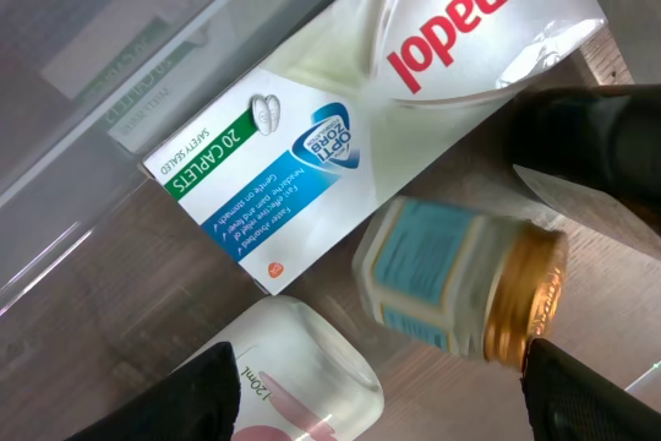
To hold on to the container at (x=462, y=268) for as long as possible while panning, which way should the camera go, left or right?
Answer:
Right.
To centre the container at (x=462, y=268) by trimming the frame, which side should I trim, right or left?
Answer:
Left.
